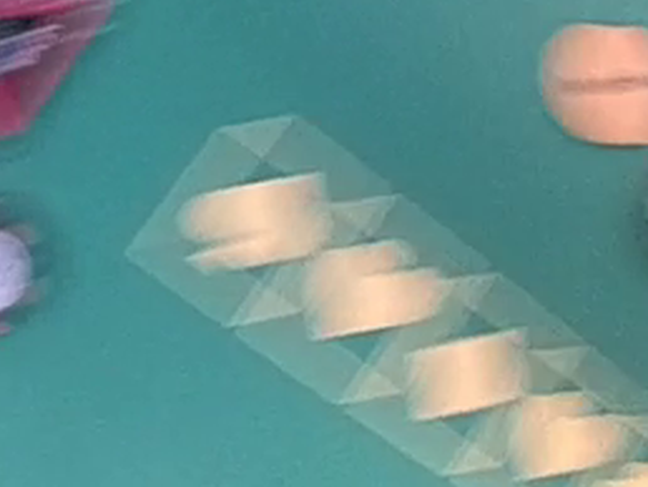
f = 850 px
What distance is the spot at pixel 370,114 from the camera at?
29.4 centimeters
Give me the depth of the spot at pixel 370,310.
28.5 centimeters
From where this photo was taken, how far away is the spot at pixel 365,171?
29.0 centimeters
How much distance separates the camera from the spot at pixel 578,101?
31.1 centimeters
What's the z-distance of the spot at pixel 594,282 from the camera?
30.3 centimeters
Tell me the distance from the viewpoint to the spot at pixel 259,96.
28.6 centimeters
